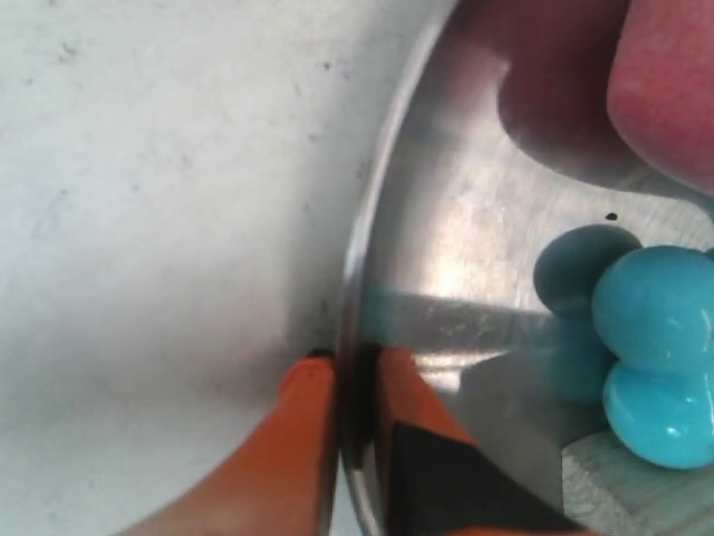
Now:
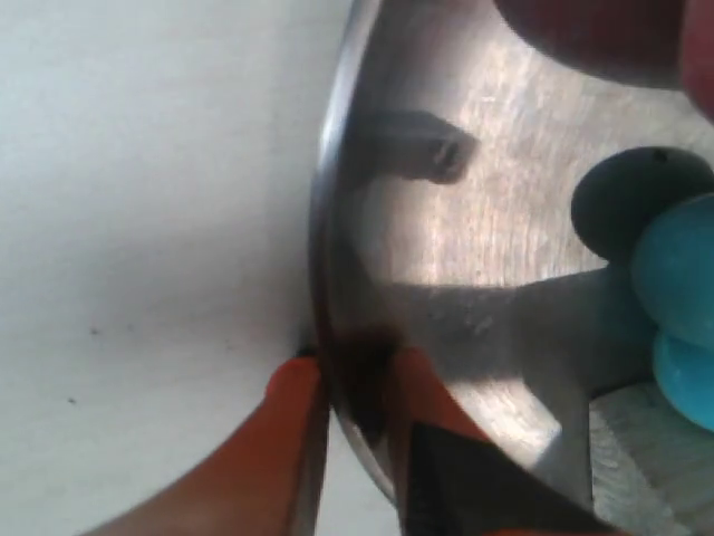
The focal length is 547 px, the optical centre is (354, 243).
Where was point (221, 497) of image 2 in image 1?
on the gripper
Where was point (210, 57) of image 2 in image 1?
out of view
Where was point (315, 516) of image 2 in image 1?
on the gripper
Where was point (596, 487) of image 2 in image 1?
out of view
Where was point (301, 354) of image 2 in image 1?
on the gripper
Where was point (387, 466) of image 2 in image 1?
on the gripper
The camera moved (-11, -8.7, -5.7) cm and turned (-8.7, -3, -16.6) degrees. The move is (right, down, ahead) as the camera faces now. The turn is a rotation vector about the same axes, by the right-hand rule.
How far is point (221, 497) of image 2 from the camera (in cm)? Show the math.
In image 1: it moves with the camera, so can't triangulate
Depth by eye ≈ 6.5 cm
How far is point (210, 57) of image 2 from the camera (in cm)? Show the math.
In image 1: out of view, so can't triangulate
Depth by eye ≈ 9.2 cm
